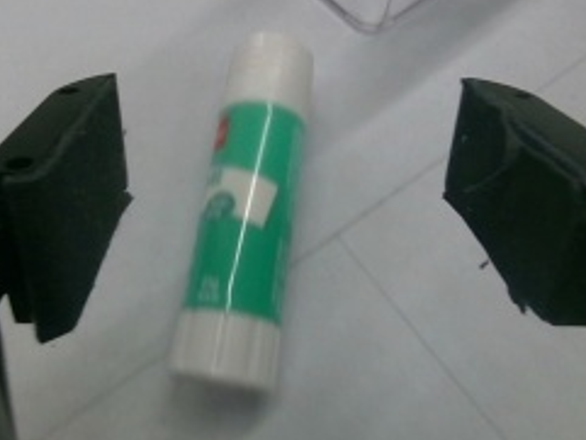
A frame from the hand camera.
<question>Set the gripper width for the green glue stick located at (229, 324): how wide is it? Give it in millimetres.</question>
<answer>22 millimetres</answer>
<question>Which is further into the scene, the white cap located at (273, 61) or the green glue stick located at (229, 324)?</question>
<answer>the white cap</answer>
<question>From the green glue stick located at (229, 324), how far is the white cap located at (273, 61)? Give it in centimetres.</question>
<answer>7.2 centimetres</answer>
